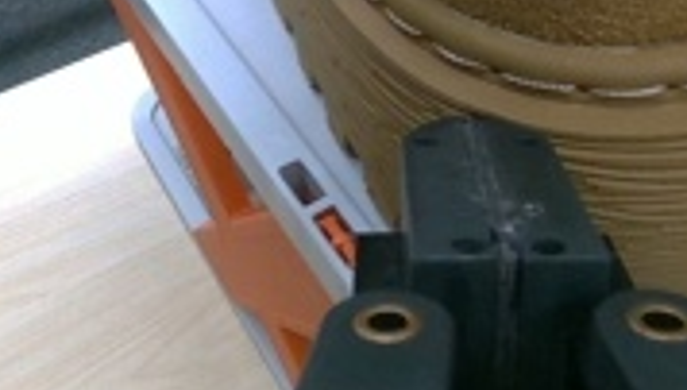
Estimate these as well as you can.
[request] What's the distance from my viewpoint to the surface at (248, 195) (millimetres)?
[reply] Approx. 210 mm
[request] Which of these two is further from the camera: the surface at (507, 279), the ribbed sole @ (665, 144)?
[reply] The ribbed sole @ (665, 144)
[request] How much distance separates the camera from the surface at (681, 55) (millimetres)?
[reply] Approx. 108 mm
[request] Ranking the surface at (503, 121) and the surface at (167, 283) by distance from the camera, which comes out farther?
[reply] The surface at (167, 283)
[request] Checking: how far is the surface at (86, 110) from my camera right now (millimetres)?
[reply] Approx. 391 mm
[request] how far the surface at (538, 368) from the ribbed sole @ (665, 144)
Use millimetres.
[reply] Approx. 44 mm
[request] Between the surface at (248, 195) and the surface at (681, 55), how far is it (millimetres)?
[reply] Approx. 124 mm
